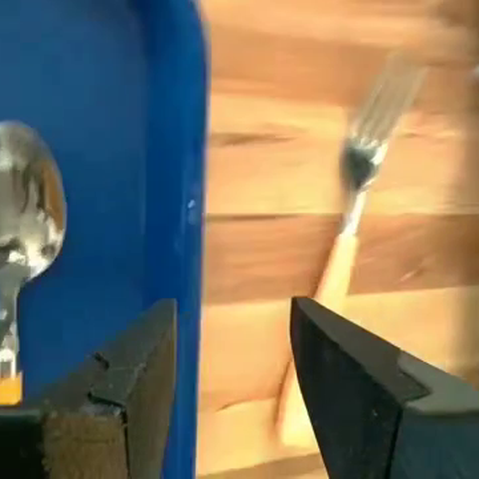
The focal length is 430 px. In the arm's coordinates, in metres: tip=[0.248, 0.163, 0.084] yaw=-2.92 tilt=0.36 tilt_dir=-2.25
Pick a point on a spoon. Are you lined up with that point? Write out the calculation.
Spoon: pixel (7, 220)
Where the gripper would land: (165, 258)
Gap right in the picture ≈ -0.061 m
Gap up in the picture ≈ 0.019 m
Picture right, in the arm's axes = (cos(yaw), sin(yaw)) = (cos(-2.92), sin(-2.92)) = (-0.976, -0.220)
Picture up, in the arm's axes = (-sin(yaw), cos(yaw)) = (0.220, -0.976)
Move = gap right × picture right + gap up × picture up = -0.061 × (-0.976, -0.220) + 0.019 × (0.220, -0.976) = (0.064, -0.005) m
Goal = tip + move = (0.248, 0.163) + (0.064, -0.005) = (0.312, 0.158) m
Distance to move = √(0.064² + (-0.005)²) = 0.064 m
Lined up (within 0.02 m)? 0.064 ≥ 0.02, so no
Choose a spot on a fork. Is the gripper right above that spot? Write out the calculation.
Fork: pixel (357, 188)
Where the gripper would land: (165, 258)
Gap right in the picture ≈ 0.111 m
Gap up in the picture ≈ 0.029 m
Picture right, in the arm's axes = (cos(yaw), sin(yaw)) = (cos(-2.92), sin(-2.92)) = (-0.976, -0.220)
Picture up, in the arm's axes = (-sin(yaw), cos(yaw)) = (0.220, -0.976)
Move = gap right × picture right + gap up × picture up = 0.111 × (-0.976, -0.220) + 0.029 × (0.220, -0.976) = (-0.102, -0.053) m
Goal = tip + move = (0.248, 0.163) + (-0.102, -0.053) = (0.146, 0.110) m
Distance to move = √((-0.102)² + (-0.053)²) = 0.115 m
Lined up (within 0.02 m)? 0.115 ≥ 0.02, so no
